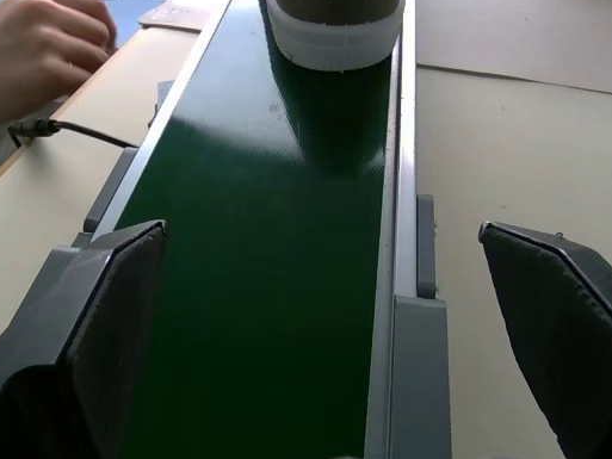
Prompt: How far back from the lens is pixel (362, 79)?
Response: 189 millimetres

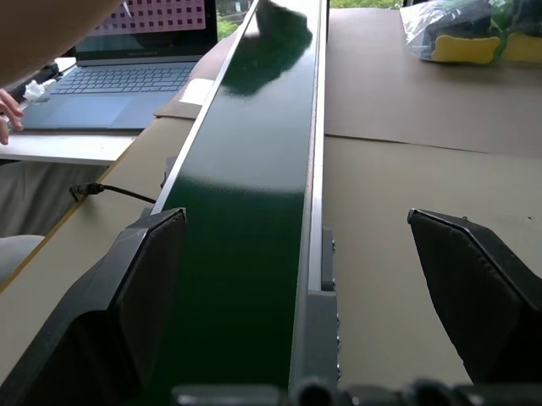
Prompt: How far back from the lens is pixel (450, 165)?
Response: 287 millimetres

